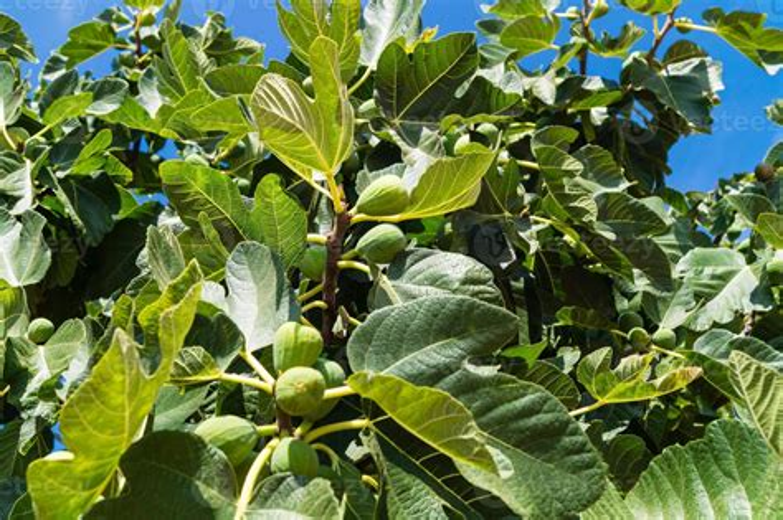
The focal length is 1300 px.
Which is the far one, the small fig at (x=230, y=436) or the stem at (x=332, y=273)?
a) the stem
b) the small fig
a
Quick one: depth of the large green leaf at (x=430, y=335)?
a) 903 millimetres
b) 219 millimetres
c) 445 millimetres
a
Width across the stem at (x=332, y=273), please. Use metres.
0.012 metres.
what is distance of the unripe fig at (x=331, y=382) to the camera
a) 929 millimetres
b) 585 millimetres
a
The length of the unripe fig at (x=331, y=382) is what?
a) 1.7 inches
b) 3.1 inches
a
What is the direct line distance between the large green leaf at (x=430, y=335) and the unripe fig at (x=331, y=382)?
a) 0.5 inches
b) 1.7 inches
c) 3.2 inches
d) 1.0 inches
c
